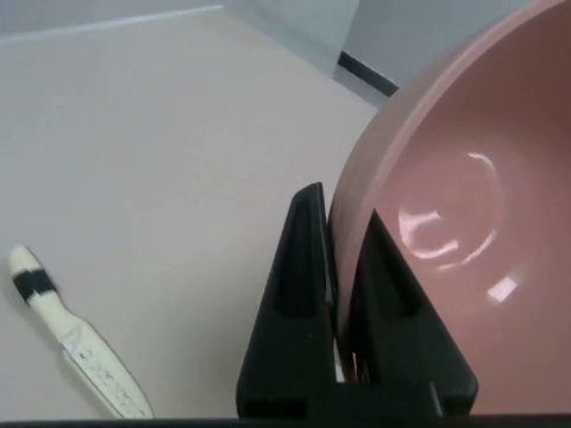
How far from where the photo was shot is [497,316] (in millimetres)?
155

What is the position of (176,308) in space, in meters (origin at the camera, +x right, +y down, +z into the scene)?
(-0.097, 0.085, 0.355)

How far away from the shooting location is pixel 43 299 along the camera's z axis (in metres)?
0.322

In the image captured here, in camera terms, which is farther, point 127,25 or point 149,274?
point 127,25

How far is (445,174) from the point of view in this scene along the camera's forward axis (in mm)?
153

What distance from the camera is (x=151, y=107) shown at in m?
0.556

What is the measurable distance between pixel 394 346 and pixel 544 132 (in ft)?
0.401

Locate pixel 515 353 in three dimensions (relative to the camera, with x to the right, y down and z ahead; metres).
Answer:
(0.090, 0.055, 0.148)

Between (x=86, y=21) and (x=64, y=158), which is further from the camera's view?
(x=86, y=21)

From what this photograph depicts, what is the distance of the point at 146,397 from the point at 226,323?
0.087 m

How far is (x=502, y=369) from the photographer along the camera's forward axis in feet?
0.476

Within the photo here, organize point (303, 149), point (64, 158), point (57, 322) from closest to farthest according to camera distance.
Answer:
point (57, 322) < point (64, 158) < point (303, 149)

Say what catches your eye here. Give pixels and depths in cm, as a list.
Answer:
- white-handled knife [79,350]: 30.6 cm
- bowl [518,214]: 15.7 cm

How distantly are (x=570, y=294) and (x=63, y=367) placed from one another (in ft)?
1.088

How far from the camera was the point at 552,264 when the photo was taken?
154 mm

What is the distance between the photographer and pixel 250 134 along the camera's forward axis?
57.0cm

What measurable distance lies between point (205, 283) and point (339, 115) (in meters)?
0.404

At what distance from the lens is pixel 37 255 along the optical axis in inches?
14.22
